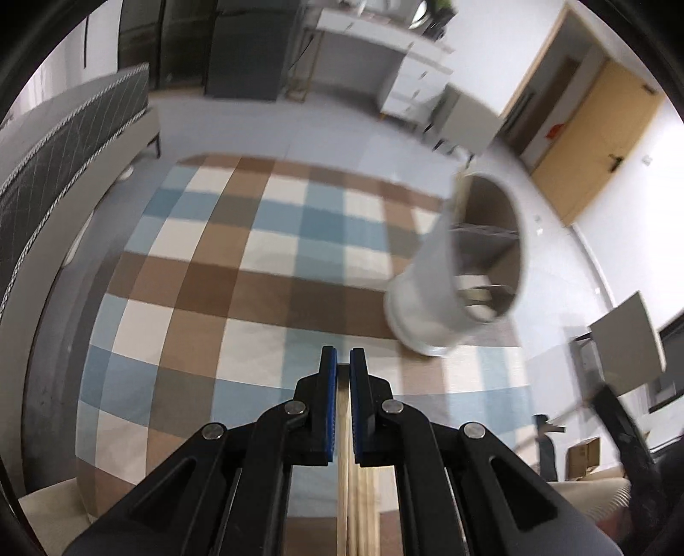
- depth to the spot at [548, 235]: 150.6 cm
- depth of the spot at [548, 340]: 90.9 cm
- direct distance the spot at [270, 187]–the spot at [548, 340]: 123.7 cm
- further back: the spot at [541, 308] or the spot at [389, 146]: the spot at [389, 146]
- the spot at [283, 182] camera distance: 38.4 cm
